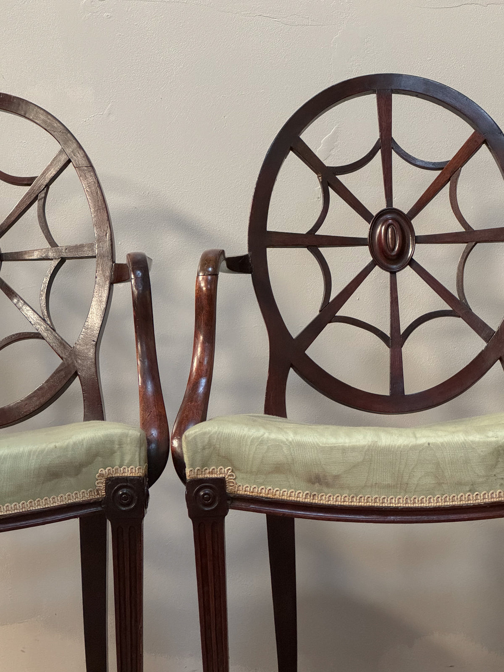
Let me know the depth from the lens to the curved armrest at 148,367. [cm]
115 cm from the camera.
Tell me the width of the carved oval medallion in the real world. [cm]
Roughly 7 cm.
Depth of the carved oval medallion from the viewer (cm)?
Depth: 139 cm.
